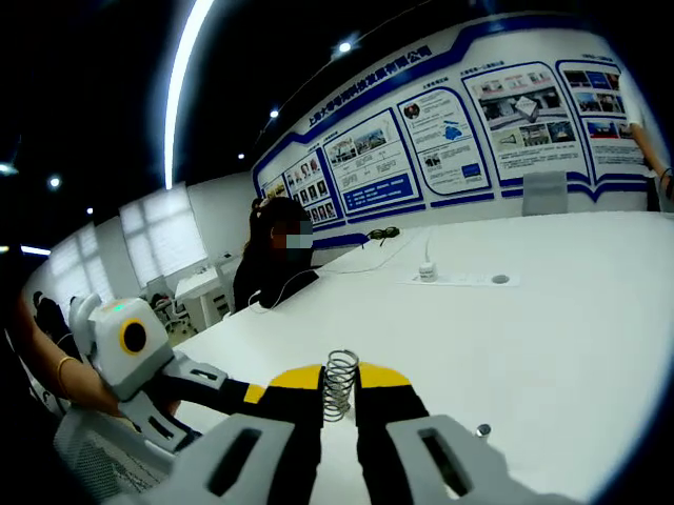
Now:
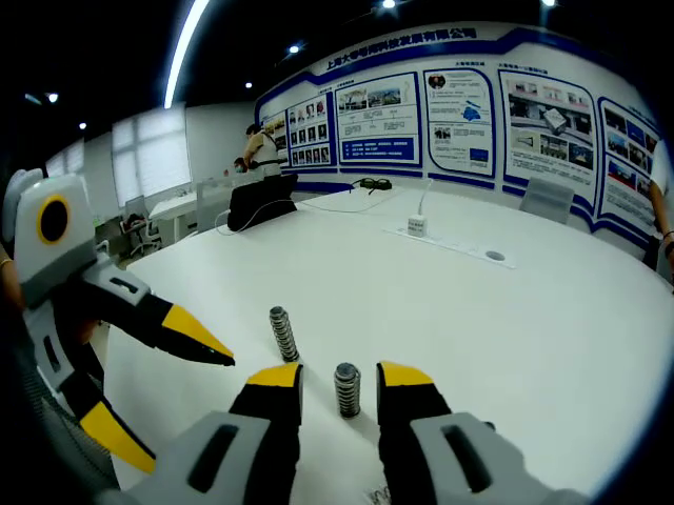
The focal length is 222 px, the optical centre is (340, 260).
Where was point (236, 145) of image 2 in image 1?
[242, 215]
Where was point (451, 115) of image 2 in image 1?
[434, 140]
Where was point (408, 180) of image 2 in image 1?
[413, 216]
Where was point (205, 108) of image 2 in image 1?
[206, 185]
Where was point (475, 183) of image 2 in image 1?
[476, 199]
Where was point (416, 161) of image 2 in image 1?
[416, 195]
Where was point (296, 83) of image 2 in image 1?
[285, 146]
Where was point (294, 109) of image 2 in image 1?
[290, 172]
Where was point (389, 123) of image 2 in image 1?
[381, 165]
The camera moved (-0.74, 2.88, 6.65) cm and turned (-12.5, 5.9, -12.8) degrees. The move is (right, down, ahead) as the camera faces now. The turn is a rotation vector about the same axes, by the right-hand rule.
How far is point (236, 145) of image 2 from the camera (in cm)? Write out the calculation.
In image 1: (242, 215)
Lens distortion: too large to triangulate
Estimated depth ≈ 380.0 cm
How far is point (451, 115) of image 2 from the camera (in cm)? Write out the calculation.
In image 1: (434, 140)
Lens distortion: too large to triangulate
Estimated depth ≈ 154.6 cm
